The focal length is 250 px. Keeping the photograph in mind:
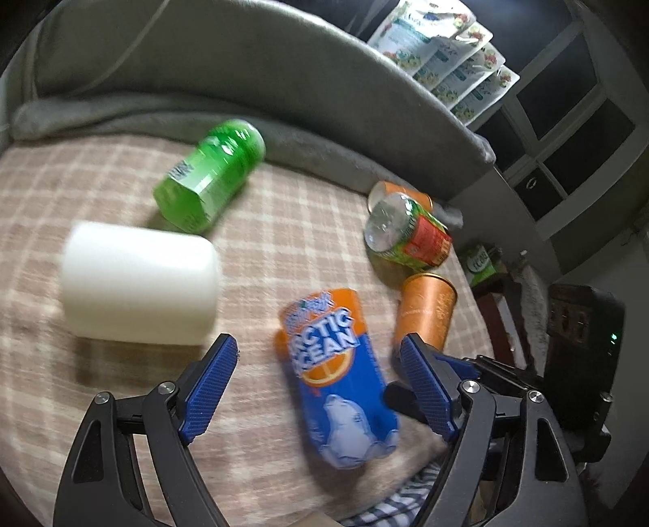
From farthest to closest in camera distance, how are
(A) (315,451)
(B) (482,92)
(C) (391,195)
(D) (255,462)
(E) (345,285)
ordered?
(B) (482,92)
(C) (391,195)
(E) (345,285)
(A) (315,451)
(D) (255,462)

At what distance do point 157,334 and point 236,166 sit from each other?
157mm

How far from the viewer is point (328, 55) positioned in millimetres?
220

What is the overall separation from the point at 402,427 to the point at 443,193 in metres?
0.461

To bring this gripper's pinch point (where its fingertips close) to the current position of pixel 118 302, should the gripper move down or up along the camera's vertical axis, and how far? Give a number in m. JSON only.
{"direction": "up", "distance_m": 0.018}

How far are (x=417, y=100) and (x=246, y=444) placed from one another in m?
0.444

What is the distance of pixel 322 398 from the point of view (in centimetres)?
14.4

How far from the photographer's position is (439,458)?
20.6 centimetres

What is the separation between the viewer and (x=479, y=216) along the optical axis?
568mm

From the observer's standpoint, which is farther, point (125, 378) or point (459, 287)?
point (459, 287)

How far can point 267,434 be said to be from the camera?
0.151m

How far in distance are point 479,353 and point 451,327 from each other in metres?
0.097

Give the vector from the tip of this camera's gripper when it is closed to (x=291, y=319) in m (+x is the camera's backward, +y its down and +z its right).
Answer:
(-0.039, 0.000, -0.019)

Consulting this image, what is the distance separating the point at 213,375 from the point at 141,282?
0.204 feet

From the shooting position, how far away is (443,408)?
0.218 ft

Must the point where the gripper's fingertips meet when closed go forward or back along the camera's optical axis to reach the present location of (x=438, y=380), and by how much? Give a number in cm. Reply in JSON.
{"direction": "back", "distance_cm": 5.5}

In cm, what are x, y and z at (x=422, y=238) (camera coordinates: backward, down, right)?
(-27.4, -3.6, 12.0)

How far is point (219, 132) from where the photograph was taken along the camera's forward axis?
0.201 meters

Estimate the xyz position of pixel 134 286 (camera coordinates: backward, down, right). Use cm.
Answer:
(-10.1, 0.9, -9.4)

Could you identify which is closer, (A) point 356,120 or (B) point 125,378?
(B) point 125,378

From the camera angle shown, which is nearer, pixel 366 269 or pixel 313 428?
pixel 313 428

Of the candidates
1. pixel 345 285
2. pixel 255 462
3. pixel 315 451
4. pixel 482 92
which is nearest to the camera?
pixel 255 462

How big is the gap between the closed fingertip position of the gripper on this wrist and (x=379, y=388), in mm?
61

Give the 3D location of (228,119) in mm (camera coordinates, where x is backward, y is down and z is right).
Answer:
(-249, -181, -110)

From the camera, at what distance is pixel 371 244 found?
1.012 ft

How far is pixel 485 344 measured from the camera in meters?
0.369

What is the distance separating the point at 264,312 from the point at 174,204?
11.9 cm
